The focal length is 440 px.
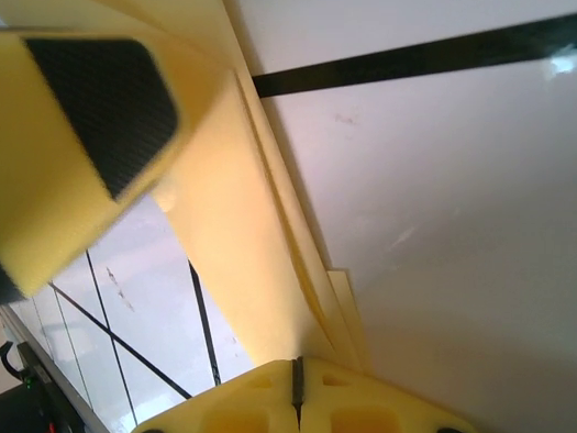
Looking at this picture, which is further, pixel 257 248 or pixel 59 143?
pixel 257 248

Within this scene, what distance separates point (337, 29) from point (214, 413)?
0.063m

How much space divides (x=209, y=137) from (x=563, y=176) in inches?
2.57

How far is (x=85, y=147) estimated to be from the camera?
0.233 feet

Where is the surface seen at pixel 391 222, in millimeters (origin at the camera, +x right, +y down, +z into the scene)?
(16, 1, 67)

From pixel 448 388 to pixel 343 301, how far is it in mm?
22

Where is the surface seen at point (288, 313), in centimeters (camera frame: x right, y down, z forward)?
(0.0, 2.0, 9.1)

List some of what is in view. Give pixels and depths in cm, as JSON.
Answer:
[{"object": "white desk", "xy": [468, 231], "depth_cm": 5.8}, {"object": "yellow paper sheet", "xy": [248, 234], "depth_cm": 9.2}]

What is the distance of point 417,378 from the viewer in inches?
2.84

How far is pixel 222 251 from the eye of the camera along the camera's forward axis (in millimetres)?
102

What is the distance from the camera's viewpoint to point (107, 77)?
6.7 cm

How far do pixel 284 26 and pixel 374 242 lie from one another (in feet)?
0.126

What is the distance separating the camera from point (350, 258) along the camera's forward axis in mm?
76

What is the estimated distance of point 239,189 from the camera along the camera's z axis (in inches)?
3.54

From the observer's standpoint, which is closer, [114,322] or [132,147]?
[132,147]

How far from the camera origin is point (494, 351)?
0.060m

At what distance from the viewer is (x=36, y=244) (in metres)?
0.083
